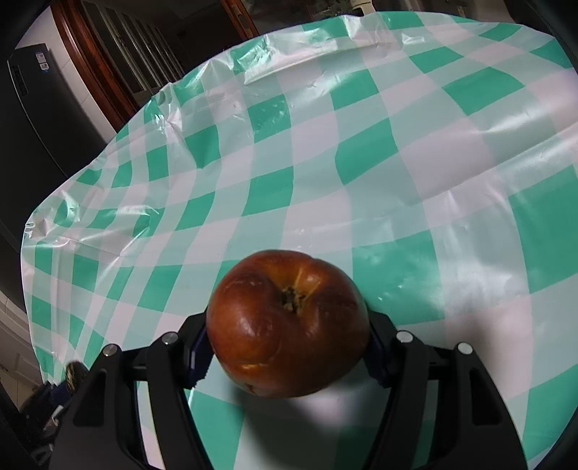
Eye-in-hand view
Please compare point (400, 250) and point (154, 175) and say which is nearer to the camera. point (400, 250)
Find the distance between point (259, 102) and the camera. 25.8cm
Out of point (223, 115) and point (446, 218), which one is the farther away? point (223, 115)
